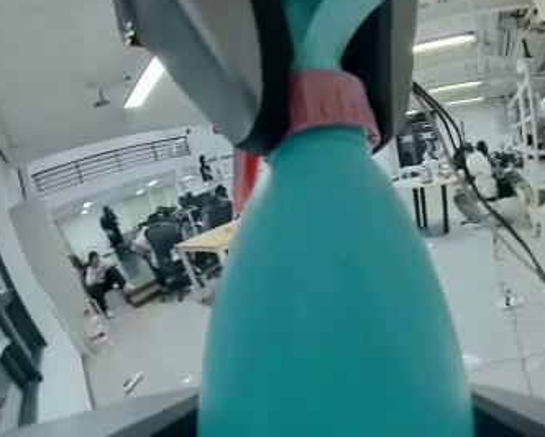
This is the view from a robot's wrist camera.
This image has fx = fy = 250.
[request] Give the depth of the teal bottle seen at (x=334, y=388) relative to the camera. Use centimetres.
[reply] ~4.5 cm
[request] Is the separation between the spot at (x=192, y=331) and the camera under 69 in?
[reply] no
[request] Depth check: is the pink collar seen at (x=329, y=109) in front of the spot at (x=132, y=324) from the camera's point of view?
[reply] yes
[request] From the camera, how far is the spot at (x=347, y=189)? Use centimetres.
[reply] ~6.8 cm
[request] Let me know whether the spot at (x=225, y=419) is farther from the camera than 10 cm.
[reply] no
